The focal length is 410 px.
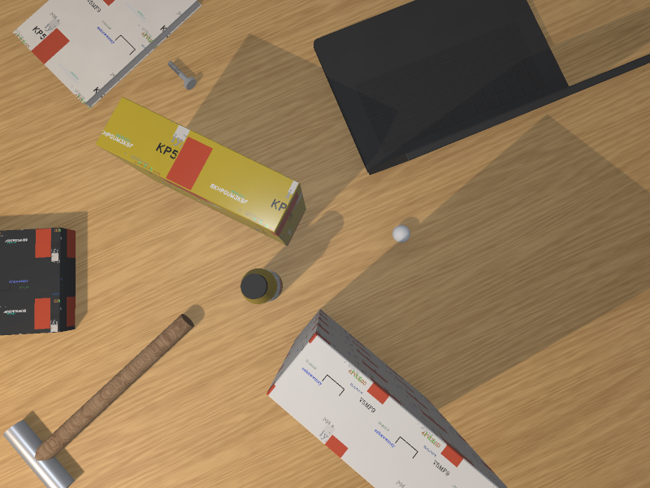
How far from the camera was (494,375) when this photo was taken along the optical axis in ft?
1.910

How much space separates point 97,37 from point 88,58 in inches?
1.40

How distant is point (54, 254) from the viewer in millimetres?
562

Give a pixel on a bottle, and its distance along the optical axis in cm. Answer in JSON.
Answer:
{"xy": [261, 285], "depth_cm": 47.9}

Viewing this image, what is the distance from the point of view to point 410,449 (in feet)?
0.939

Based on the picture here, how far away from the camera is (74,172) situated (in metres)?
0.610

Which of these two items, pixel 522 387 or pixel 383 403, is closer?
pixel 383 403

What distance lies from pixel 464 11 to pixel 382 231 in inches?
14.07

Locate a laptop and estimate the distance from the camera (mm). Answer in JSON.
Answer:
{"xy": [441, 75], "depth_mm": 612}

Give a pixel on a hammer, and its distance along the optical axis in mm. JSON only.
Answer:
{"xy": [88, 411], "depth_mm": 552}

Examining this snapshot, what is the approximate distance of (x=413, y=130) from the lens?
0.604 meters

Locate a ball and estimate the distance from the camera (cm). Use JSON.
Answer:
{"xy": [401, 233], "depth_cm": 57.6}

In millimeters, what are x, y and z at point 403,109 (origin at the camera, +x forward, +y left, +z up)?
(607, -116, 199)

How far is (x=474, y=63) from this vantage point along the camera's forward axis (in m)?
0.615

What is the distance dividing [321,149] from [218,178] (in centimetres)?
21.3

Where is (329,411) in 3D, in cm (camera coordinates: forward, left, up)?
(28.9, -0.3, -11.7)

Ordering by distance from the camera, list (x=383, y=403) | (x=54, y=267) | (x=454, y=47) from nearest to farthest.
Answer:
1. (x=383, y=403)
2. (x=54, y=267)
3. (x=454, y=47)

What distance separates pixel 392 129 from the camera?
0.604 metres

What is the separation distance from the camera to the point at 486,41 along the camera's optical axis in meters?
0.618

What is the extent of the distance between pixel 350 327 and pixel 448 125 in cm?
32.8

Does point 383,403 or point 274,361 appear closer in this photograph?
point 383,403
